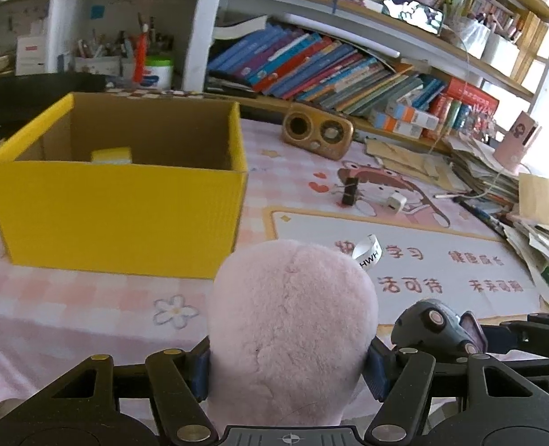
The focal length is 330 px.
Operator: how far away is the point at 197,269 from the camera in this shot
In centimeters, please. Number only.
Robot: 30.6
Operator: From this vantage point, how far off is the yellow box located at 122,211 (centimeters)? Number only.
Robot: 25.4
Operator: How far is the pink plush toy located at 292,331 from me, looking through this camera (centimeters)? Number only.
Robot: 10.0
Operator: What's the camera's distance to the bench located at 69,304 (centimeters)? Number only.
Robot: 25.1
Operator: Between the point at 278,373 and the pink plush toy located at 292,331, how far is it (centimeters)? Number only.
Robot: 1.4
